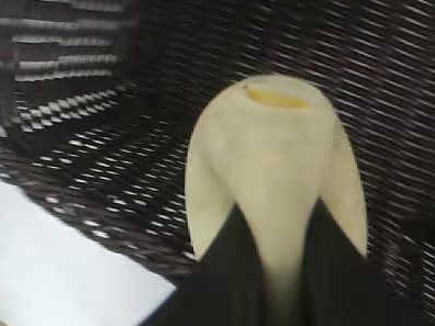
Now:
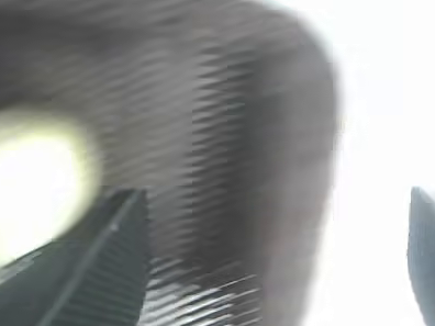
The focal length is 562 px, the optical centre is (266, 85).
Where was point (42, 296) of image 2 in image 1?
on the gripper
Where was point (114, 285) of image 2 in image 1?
on the gripper
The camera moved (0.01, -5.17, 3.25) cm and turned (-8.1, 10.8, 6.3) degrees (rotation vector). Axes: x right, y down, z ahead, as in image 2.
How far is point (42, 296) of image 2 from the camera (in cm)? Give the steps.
Match in image 1: it moves with the camera, so can't triangulate
Estimated depth ~ 7.9 cm
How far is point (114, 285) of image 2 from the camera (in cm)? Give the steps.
Match in image 1: it moves with the camera, so can't triangulate
Estimated depth ~ 10.0 cm
